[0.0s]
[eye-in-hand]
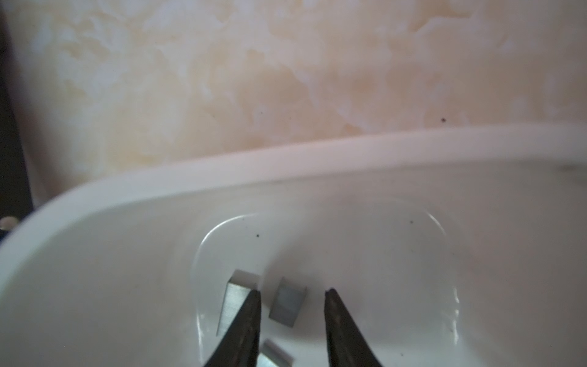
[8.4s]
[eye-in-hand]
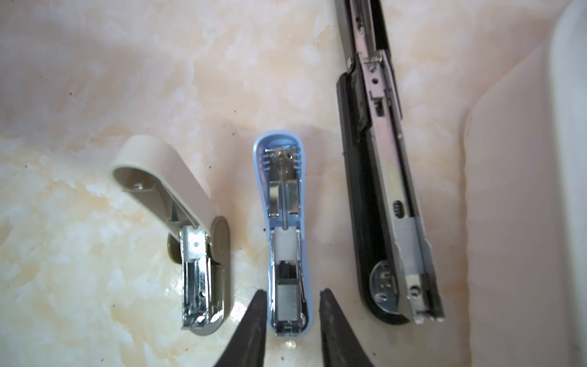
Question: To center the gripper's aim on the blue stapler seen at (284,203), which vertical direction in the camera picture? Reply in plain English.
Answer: The gripper should go up.

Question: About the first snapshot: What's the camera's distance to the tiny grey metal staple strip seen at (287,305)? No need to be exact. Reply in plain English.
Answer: About 102 millimetres.

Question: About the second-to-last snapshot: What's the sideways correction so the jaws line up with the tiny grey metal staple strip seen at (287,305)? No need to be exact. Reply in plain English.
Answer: Roughly 1 millimetre to the left for the tiny grey metal staple strip seen at (287,305).

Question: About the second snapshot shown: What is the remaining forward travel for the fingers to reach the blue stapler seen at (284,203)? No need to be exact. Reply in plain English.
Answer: Looks like 41 millimetres.

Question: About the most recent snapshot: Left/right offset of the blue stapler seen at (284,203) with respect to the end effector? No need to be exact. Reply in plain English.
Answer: Something like 3 millimetres to the left.

